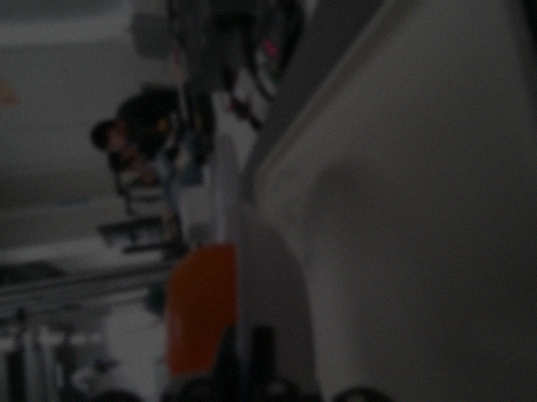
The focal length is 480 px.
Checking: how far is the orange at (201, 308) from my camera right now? 18cm
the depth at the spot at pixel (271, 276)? 18cm
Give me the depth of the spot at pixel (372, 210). 26cm
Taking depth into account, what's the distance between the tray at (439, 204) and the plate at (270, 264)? 7cm
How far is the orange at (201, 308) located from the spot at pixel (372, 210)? 12cm
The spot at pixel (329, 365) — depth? 36cm
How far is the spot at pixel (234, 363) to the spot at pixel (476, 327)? 10cm
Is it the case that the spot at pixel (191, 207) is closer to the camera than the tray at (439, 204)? No
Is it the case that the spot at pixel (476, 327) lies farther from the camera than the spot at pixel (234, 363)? Yes
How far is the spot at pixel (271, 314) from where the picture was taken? 17cm
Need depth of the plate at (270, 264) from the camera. 18cm
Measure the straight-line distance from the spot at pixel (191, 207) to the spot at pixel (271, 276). 96cm
